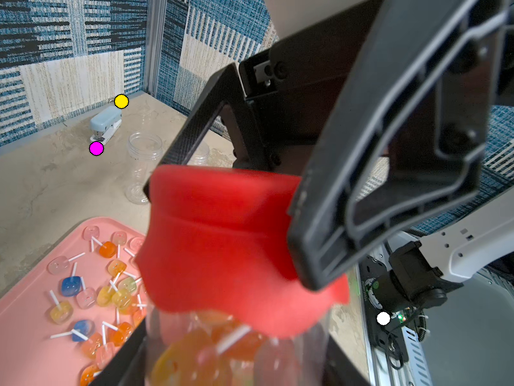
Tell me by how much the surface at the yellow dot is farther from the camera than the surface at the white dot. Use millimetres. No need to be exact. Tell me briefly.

Close to 107 millimeters.

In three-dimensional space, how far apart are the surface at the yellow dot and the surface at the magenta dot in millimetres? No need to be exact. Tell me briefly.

Around 204 millimeters.

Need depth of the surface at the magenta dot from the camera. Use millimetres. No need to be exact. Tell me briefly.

415 millimeters.

